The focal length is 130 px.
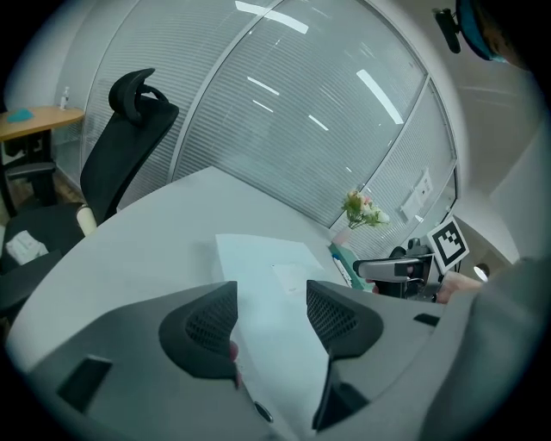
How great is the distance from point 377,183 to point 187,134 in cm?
126.2

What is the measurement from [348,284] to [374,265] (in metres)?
0.341

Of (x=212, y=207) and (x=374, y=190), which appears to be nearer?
(x=212, y=207)

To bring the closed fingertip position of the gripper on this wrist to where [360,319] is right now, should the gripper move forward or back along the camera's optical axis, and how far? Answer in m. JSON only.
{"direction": "back", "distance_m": 0.064}

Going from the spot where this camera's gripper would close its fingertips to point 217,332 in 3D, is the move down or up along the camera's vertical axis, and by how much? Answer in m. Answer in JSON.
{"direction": "down", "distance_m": 0.019}

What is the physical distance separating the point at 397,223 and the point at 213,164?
5.414ft

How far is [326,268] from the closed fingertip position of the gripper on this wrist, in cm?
41.2

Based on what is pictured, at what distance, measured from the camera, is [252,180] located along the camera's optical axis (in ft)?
2.386

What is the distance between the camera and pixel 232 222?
36.4 cm

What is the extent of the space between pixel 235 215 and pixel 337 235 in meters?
0.550

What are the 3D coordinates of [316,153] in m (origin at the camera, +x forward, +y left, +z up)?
(0.680, -0.230, 0.365)

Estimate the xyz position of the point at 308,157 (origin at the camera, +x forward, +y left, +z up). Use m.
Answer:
(0.688, -0.186, 0.344)

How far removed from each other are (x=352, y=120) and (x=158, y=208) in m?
0.957

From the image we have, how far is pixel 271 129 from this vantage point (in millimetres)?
598

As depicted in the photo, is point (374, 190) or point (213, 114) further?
point (374, 190)

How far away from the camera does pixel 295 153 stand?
0.674 metres

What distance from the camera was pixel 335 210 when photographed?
88.2 centimetres

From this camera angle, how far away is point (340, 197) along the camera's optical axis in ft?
2.736

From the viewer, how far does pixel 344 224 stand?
0.943 m

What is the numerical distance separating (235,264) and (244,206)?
32.5 cm

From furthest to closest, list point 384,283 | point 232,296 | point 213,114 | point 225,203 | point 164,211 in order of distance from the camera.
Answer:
point 213,114, point 225,203, point 164,211, point 384,283, point 232,296

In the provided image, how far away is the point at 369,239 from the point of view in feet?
3.567

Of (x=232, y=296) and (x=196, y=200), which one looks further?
(x=196, y=200)

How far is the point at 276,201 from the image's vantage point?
0.740 metres

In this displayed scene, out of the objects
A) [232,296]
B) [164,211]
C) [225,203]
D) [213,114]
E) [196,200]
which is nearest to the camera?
[232,296]

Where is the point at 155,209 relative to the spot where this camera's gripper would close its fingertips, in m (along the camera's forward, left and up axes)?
(0.119, 0.274, 0.072)

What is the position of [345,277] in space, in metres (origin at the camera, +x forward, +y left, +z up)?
(0.441, -0.268, -0.229)
